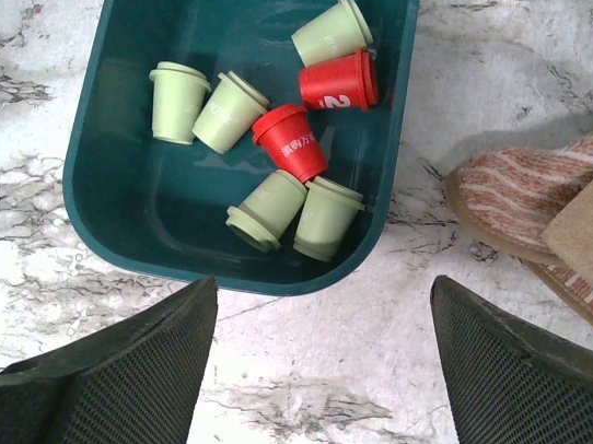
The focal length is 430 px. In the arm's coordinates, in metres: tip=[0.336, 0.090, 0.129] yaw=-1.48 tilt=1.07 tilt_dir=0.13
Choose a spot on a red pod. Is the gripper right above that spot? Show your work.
Red pod: pixel (282, 132)
Spot straight below the gripper: (336, 304)
Gap right in the picture ≈ -0.028 m
Gap up in the picture ≈ 0.095 m
Picture right, in the arm's axes = (cos(yaw), sin(yaw)) = (cos(-1.48), sin(-1.48)) = (0.091, -0.996)
Picture up, in the arm's axes = (-sin(yaw), cos(yaw)) = (0.996, 0.091)
Move = gap right · picture right + gap up · picture up = -0.028 · (0.091, -0.996) + 0.095 · (0.996, 0.091) = (0.092, 0.037) m
Goal = tip + move = (0.336, 0.090) + (0.092, 0.037) = (0.428, 0.127) m
Length of the move = √(0.092² + 0.037²) = 0.099 m
Lined up (within 0.02 m)? 0.099 ≥ 0.02, so no
